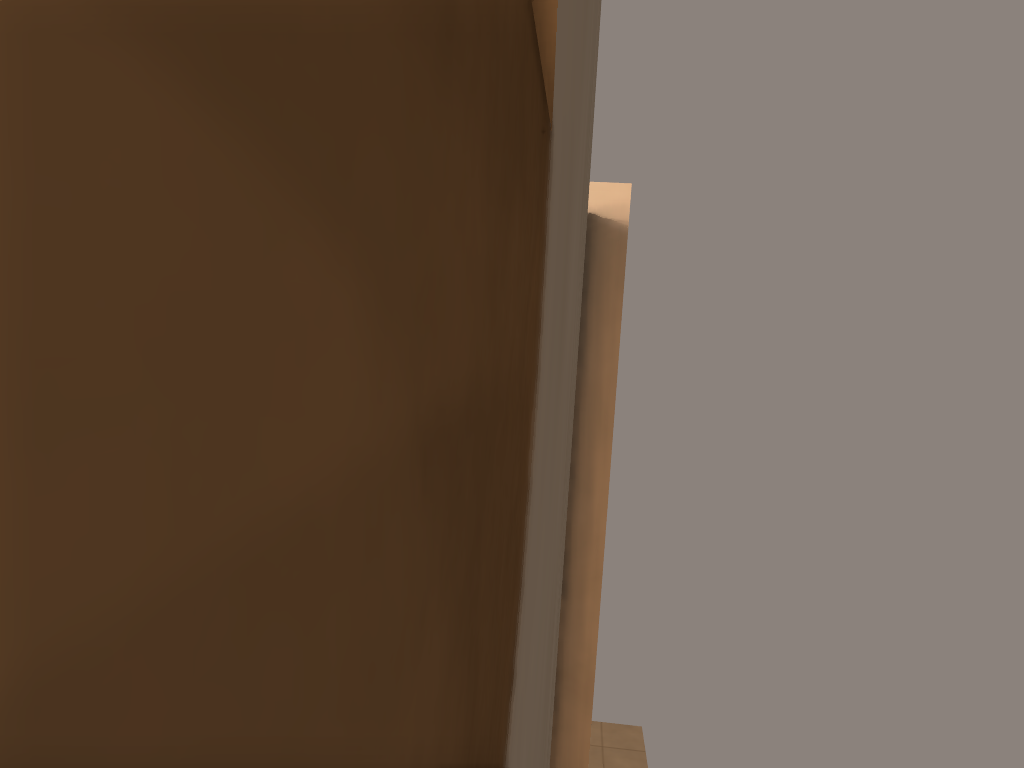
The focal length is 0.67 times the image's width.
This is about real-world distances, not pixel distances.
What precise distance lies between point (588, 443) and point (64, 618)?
232.3cm

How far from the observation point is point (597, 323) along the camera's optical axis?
236.3 cm

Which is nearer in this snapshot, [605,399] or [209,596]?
[209,596]

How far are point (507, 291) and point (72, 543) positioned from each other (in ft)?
2.138

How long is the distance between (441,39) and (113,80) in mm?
272

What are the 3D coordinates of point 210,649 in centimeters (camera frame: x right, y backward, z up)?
(-7.1, -16.2, -6.2)

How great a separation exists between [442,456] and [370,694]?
6.37 inches

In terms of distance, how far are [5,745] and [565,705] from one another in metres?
2.660

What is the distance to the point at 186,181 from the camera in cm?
14.0

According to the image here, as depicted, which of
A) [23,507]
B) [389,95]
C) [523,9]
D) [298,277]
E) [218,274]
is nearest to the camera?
[23,507]

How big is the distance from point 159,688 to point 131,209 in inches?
3.78

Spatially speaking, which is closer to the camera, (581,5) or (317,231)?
(581,5)

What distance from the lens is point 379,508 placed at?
0.299m

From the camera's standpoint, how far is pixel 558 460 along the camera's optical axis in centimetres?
6.2

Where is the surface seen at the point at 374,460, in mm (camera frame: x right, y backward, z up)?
(-57, -287, -32)

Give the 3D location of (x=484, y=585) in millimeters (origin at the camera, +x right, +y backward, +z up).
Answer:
(-29, -723, -211)

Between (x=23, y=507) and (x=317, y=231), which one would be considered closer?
(x=23, y=507)

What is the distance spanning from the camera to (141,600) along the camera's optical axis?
13.4cm

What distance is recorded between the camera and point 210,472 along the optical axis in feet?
0.514

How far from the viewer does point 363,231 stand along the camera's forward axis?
0.252 m

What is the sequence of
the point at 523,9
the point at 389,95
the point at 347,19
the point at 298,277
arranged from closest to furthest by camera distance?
1. the point at 298,277
2. the point at 347,19
3. the point at 389,95
4. the point at 523,9

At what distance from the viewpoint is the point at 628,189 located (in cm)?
231.2

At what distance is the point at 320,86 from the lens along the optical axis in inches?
8.03
